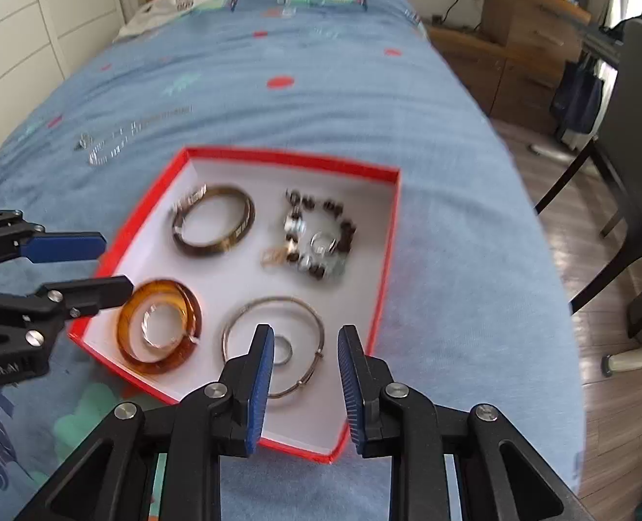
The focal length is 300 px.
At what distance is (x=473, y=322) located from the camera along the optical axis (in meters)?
0.191

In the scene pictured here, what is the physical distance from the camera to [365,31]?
25.15 inches

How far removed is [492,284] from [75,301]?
0.270m

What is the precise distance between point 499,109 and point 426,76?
120.1 centimetres

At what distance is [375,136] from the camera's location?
30.8 centimetres

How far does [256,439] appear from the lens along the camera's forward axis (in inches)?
2.74

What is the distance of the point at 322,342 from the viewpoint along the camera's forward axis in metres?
0.187

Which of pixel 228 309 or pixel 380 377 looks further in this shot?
pixel 228 309

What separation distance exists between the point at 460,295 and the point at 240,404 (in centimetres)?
18.2

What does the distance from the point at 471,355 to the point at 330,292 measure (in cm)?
10.8

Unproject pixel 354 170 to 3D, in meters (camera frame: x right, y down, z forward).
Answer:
(0.027, -0.072, 0.232)

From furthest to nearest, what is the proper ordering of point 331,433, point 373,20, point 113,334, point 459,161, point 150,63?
point 373,20
point 150,63
point 459,161
point 113,334
point 331,433

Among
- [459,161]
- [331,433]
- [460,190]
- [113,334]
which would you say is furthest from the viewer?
[459,161]

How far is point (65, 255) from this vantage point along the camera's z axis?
0.132 meters

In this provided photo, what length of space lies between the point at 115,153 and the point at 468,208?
431mm

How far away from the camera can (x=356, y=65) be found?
461mm

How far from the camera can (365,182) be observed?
0.236 metres

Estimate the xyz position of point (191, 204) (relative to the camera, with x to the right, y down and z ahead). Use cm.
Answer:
(-11.9, -5.1, 25.6)

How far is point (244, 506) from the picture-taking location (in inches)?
4.94

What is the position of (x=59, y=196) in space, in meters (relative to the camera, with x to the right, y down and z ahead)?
(-0.347, -0.086, 0.279)

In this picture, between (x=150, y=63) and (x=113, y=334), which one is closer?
(x=113, y=334)

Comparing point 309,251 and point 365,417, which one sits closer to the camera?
point 365,417

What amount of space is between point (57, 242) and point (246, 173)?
0.582ft
